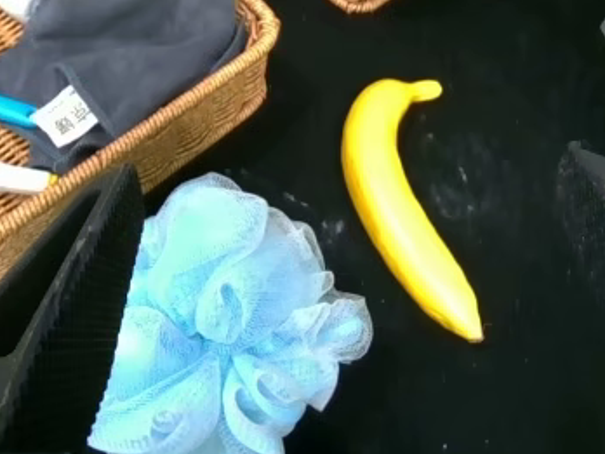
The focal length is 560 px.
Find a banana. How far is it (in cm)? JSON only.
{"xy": [416, 256], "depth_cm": 33.3}
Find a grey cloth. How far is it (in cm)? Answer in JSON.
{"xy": [134, 28], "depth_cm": 34.0}
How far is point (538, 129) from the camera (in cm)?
42.2
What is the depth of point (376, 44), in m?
0.433
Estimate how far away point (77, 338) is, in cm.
8.8
